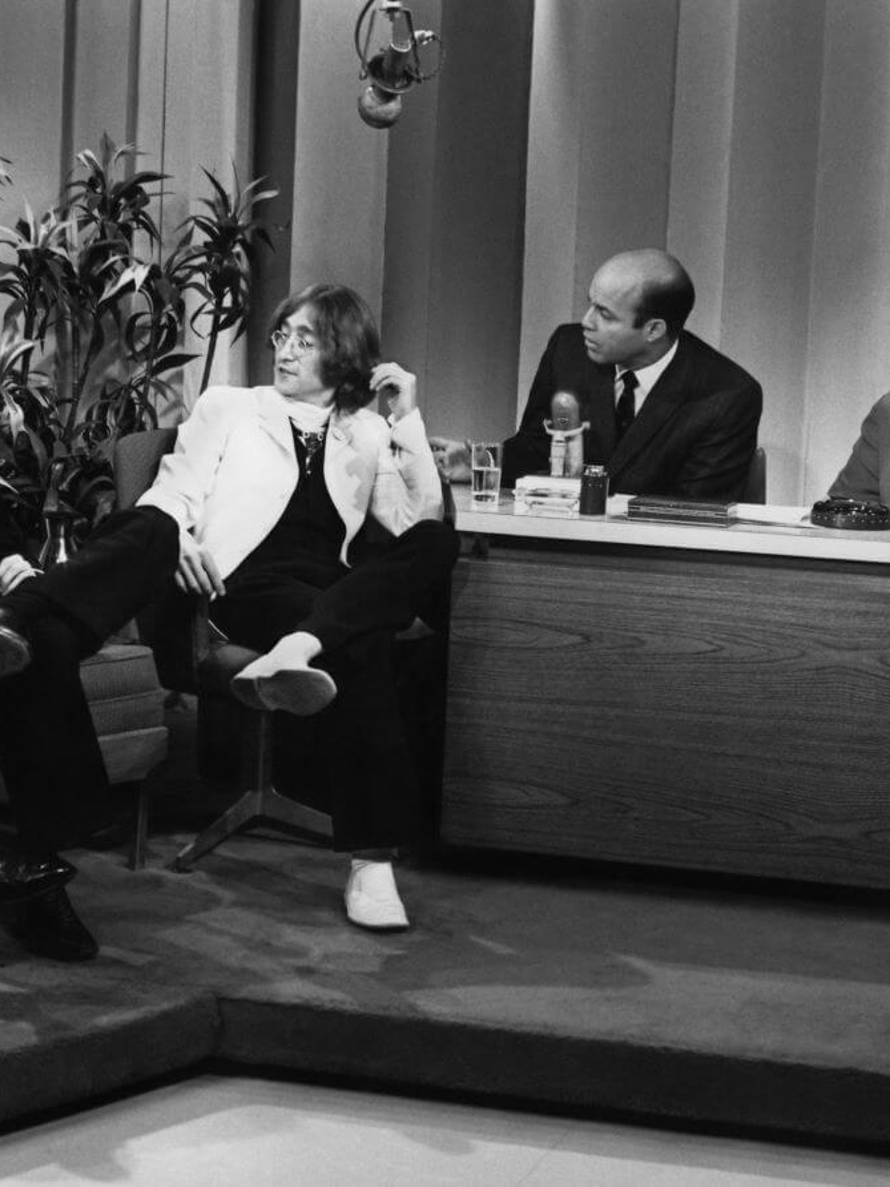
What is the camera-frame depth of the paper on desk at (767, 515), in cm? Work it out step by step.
Opposite edges: (732, 512), (809, 518)
Physical span across the line of sight ≈ 15.6 cm
Apparent span = √((809 − 732)² + (518 − 512)²) = 77 px
Focal length ≈ 2040 px
Depth = focal length × physical span / apparent span = 2040 × 15.6 / 77 = 413.3 cm
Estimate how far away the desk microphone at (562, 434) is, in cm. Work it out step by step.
Opposite edges: (565, 391), (565, 478)
Physical span across the line of sight ≈ 17.9 cm
Apparent span = 478 − 391 = 87 px
Depth = focal length × physical span / apparent span = 2040 × 17.9 / 87 = 419.7 cm
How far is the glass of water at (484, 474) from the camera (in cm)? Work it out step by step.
Opposite edges: (486, 442), (486, 505)
Physical span across the line of sight ≈ 13.0 cm
Apparent span = 505 − 442 = 63 px
Depth = focal length × physical span / apparent span = 2040 × 13.0 / 63 = 421.0 cm
